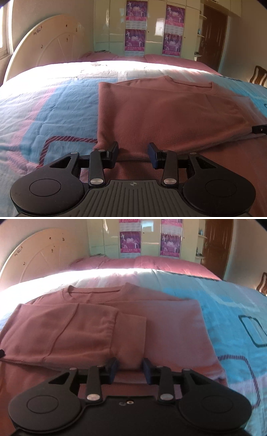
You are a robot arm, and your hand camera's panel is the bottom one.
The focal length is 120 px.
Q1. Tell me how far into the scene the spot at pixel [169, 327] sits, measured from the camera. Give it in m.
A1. 0.200 m

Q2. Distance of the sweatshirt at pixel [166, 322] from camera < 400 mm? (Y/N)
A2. Y

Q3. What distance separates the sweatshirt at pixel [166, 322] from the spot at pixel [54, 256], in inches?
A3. 59.9 in

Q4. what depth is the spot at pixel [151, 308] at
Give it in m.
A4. 0.230 m

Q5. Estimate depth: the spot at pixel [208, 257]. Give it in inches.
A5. 79.6 in

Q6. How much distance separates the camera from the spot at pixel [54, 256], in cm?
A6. 105.1 cm

